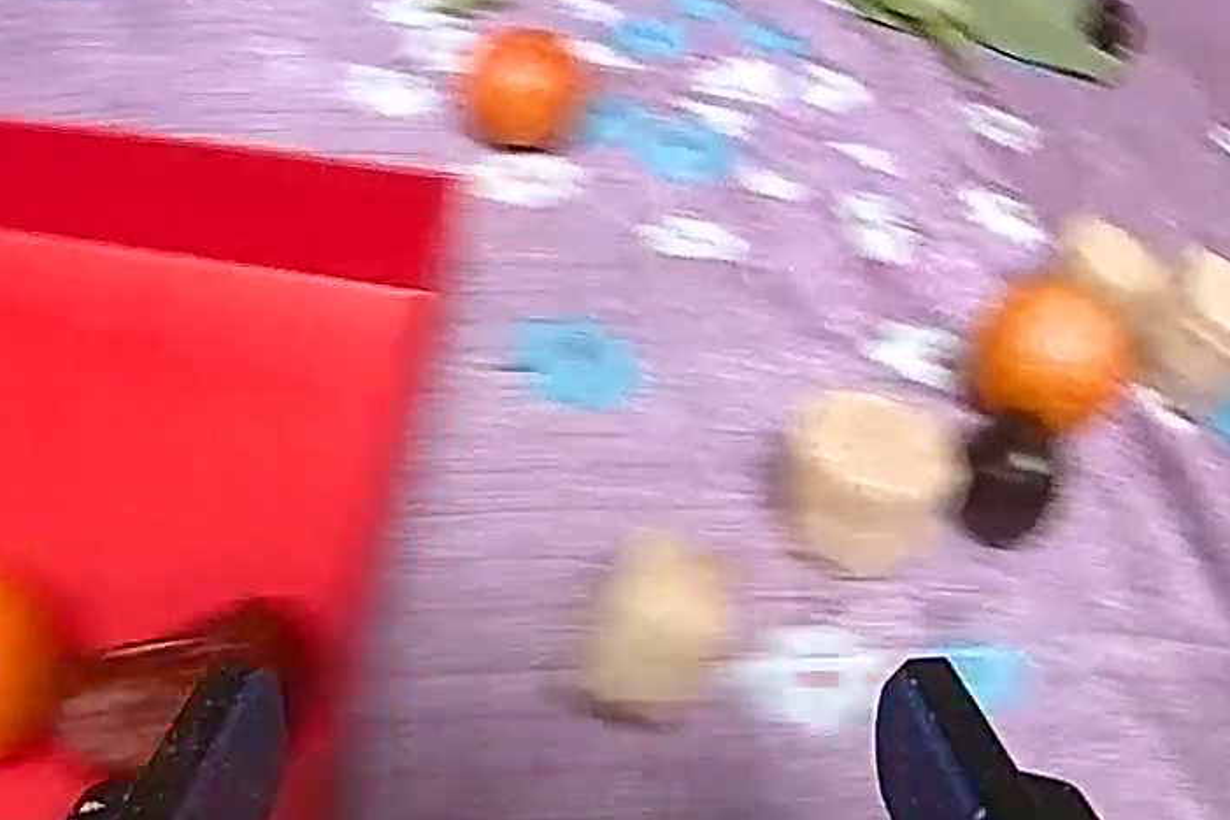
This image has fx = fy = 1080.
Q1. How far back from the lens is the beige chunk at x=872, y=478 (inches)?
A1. approx. 8 inches

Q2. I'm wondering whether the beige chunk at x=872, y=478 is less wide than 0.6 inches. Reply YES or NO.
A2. NO

